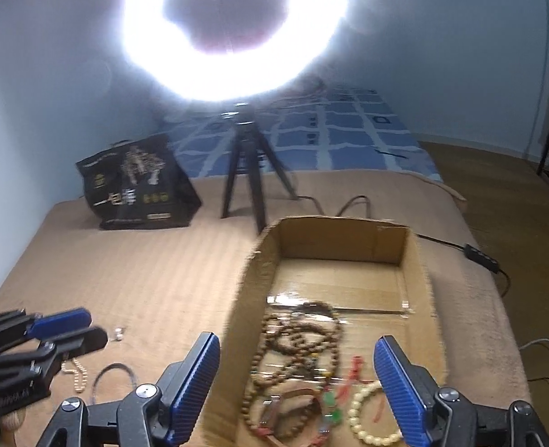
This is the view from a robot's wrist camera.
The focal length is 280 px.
Input: How far is the cardboard box seen at <418, 274> located from the spot at pixel <378, 429> (cm)? Answer in a sentence.
Output: The segment joining the cardboard box seen at <418, 274> and the spot at pixel <378, 429> has a length of 15.9 cm.
Input: Depth reading at the cardboard box seen at <418, 274> (cm)? Answer in a sentence.
Output: The cardboard box seen at <418, 274> sits 25.6 cm from the camera.
Input: Let me know the depth of the spot at pixel <228, 372>. Report lengths in cm. Answer in a sentence.
Output: The camera sees the spot at pixel <228, 372> at a depth of 20.8 cm.
Input: Estimate depth: the spot at pixel <240, 149>. Report lengths in cm. Answer in a sentence.
Output: The camera sees the spot at pixel <240, 149> at a depth of 38.7 cm.
